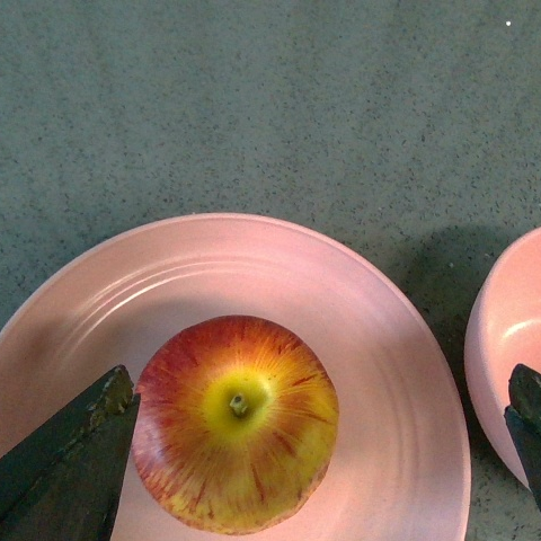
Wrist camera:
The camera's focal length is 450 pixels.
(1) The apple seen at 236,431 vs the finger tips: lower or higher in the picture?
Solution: lower
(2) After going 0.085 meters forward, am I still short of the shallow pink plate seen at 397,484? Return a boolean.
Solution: false
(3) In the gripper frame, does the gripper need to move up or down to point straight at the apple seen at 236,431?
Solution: down
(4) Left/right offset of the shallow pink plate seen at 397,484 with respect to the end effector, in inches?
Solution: right by 1.7 inches
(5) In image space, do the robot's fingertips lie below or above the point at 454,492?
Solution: above
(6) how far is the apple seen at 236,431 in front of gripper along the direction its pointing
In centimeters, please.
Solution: 1.9 centimeters
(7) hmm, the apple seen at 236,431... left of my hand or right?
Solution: left
